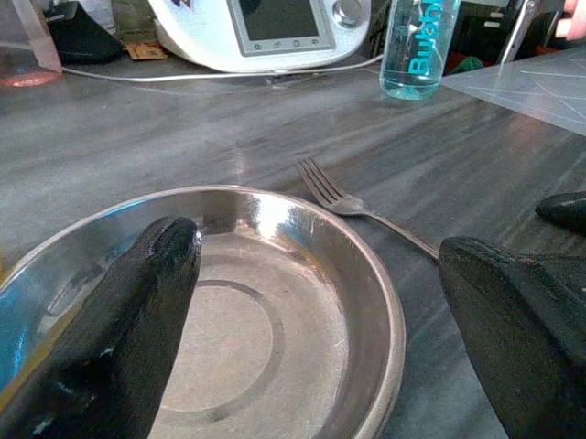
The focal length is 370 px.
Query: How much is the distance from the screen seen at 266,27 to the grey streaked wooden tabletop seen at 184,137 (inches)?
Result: 8.0 inches.
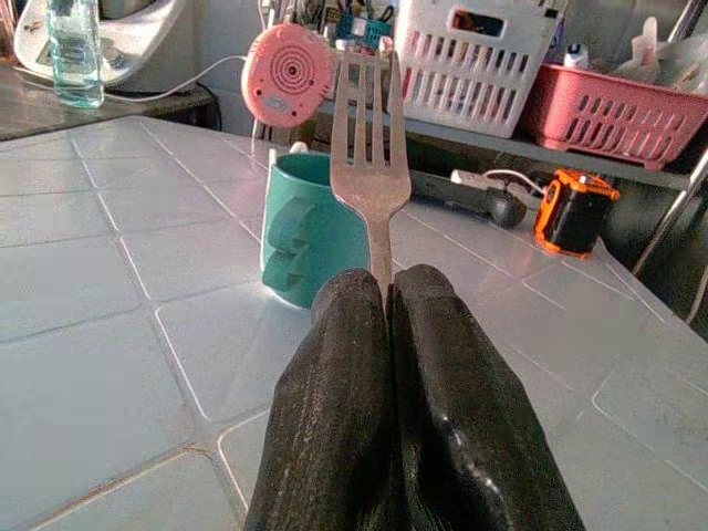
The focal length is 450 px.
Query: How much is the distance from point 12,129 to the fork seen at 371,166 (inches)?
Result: 24.3 inches.
